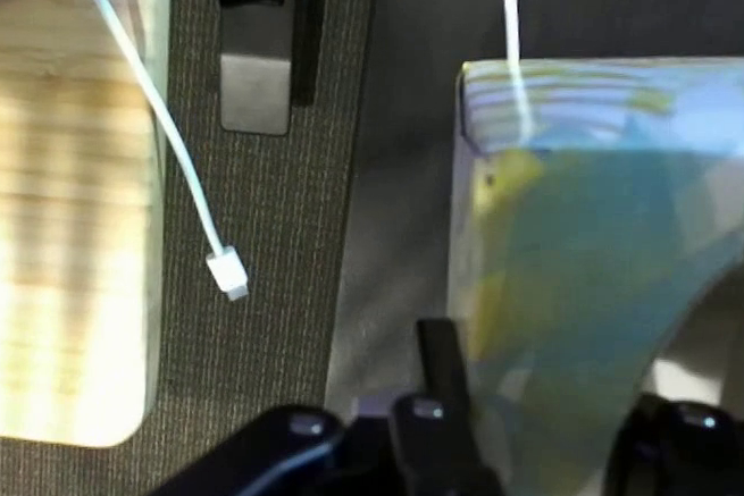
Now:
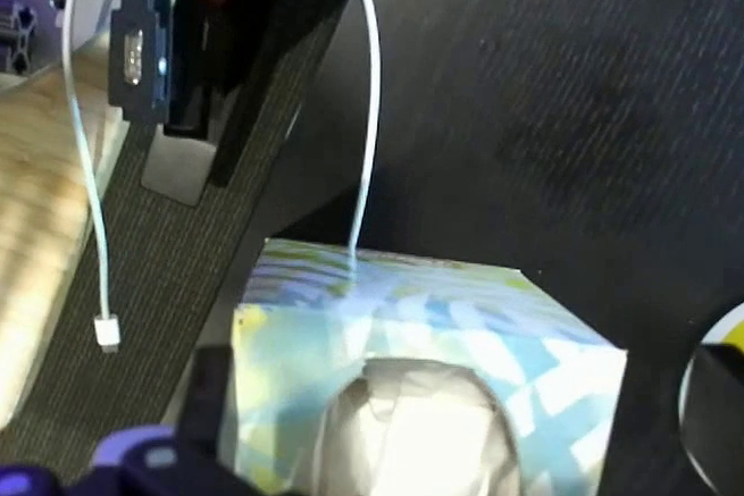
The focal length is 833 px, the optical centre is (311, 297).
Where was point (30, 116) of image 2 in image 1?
[37, 11]
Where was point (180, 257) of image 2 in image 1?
[286, 194]
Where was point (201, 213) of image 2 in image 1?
[295, 140]
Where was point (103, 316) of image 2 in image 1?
[217, 253]
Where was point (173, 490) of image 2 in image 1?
on the gripper
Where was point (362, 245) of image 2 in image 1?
[534, 48]
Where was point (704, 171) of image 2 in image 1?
out of view
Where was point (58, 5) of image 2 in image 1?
out of view
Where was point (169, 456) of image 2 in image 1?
on the gripper
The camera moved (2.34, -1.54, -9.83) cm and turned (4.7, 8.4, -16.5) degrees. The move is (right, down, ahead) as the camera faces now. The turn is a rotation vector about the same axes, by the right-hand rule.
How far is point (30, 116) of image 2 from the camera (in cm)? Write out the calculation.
Match in image 1: (37, 11)
Lens distortion: small
With the camera's turn undone = (37, 11) rotated by (-4.7, -8.4, 16.5) degrees = (-6, -13)
Parallax in y = -13 - 116 = -129 px
Pixels from centre = -13 - 297 = -310 px
Depth = (focal length · move down - pixels from centre · move ahead) / parallax = (833 · (-1.54) - (-310) · (-9.83)) / (-129) = (-1282.82 - 3047.3) / (-129) = -4330.12 / (-129) = 33.6 cm
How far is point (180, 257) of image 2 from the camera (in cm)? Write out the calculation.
Match in image 1: (286, 194)
Lens distortion: small
With the camera's turn undone = (286, 194) rotated by (-4.7, -8.4, 16.5) degrees = (185, 241)
Parallax in y = 241 - 257 = -16 px
Pixels from centre = 241 - 297 = -56 px
Depth = (focal length · move down - pixels from centre · move ahead) / parallax = (833 · (-1.54) - (-56) · (-9.83)) / (-16) = (-1282.82 - 550.48) / (-16) = -1833.3 / (-16) = 114.6 cm
